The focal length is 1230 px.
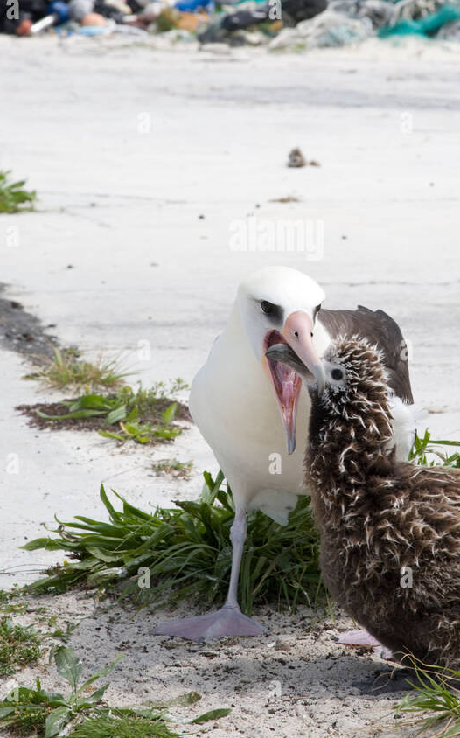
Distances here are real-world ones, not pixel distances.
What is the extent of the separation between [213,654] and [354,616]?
0.40 meters

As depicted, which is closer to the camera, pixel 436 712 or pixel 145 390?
pixel 436 712

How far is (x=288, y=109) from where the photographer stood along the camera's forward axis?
1432cm

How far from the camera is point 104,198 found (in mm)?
8833

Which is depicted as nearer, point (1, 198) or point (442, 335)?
point (442, 335)

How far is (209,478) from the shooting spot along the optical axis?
3.58 m

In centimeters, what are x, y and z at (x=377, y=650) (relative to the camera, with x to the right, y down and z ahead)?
(37, 69, 308)

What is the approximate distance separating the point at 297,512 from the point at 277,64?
17.3 metres

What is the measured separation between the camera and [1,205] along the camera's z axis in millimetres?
8271

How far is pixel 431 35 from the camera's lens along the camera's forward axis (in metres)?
23.3

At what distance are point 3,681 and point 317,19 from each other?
21973mm

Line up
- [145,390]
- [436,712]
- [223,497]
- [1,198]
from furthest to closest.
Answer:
[1,198] > [145,390] > [223,497] > [436,712]

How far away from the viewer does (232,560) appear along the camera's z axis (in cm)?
325

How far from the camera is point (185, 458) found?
13.9ft

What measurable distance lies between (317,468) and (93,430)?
1.76m

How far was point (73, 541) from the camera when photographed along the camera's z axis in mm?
3498

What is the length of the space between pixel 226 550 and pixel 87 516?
0.55 metres

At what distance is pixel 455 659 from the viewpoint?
276cm

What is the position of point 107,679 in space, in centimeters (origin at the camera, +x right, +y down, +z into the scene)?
(-28, 71, 290)

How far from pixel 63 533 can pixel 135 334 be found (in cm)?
211

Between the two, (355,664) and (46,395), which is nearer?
(355,664)

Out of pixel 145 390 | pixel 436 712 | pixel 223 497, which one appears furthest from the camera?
pixel 145 390

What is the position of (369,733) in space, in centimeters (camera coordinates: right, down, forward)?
(30, 77, 264)
